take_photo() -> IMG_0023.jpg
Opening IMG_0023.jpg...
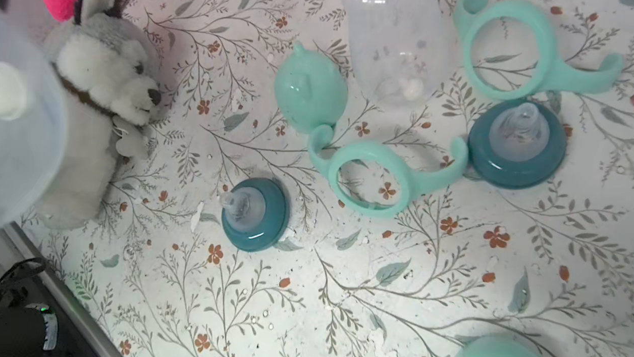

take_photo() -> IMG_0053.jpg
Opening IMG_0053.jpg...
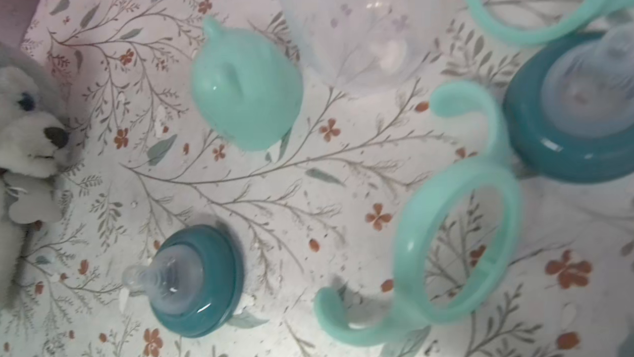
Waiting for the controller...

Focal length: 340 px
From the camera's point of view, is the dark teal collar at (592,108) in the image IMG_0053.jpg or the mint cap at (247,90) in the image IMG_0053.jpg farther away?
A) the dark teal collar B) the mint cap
B
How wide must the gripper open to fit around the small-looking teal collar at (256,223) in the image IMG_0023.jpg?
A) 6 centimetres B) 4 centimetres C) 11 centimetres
A
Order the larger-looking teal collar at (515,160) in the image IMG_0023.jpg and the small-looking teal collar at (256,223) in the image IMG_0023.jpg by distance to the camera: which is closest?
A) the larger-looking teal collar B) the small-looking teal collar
A
